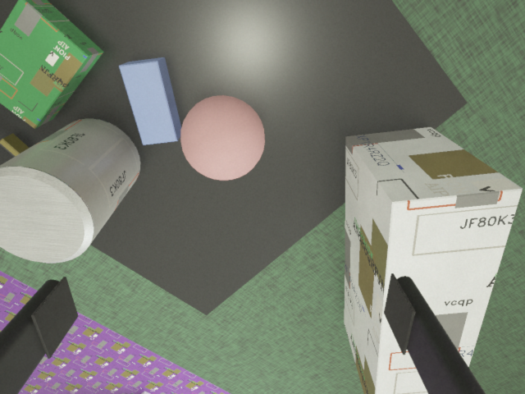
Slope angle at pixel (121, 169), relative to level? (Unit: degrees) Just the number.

90

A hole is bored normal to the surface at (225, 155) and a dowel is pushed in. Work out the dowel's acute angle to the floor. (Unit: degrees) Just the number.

81

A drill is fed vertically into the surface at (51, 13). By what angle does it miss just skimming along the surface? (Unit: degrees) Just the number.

0

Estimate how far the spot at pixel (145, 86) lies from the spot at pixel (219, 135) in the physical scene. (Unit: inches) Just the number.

3.0

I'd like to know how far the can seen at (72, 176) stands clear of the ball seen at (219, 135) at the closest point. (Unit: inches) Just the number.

2.0

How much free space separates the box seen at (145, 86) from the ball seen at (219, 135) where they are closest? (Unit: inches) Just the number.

0.3

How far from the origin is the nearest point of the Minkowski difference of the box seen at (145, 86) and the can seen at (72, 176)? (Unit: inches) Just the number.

0.6

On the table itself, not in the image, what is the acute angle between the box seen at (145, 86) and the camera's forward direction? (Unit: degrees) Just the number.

5

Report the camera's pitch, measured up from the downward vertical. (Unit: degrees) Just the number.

29

